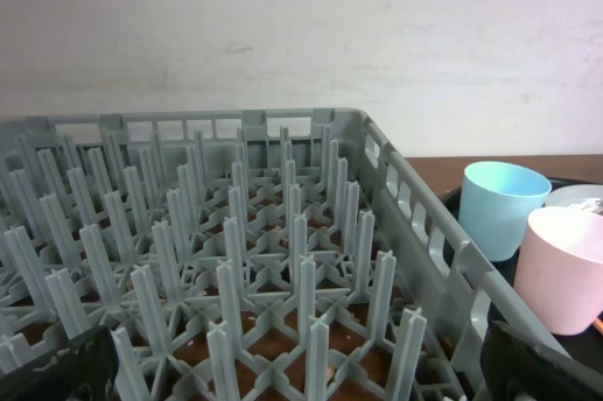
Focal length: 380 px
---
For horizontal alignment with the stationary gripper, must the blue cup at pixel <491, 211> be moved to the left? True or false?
True
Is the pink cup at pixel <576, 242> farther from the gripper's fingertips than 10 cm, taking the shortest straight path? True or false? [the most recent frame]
True
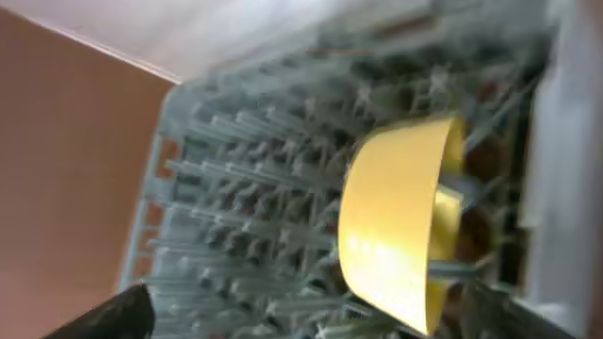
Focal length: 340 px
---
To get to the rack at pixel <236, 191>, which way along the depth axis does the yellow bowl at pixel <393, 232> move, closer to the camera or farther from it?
Farther
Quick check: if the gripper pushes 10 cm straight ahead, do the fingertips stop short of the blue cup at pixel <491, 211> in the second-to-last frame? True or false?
True
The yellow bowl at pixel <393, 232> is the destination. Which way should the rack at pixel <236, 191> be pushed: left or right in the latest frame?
Right
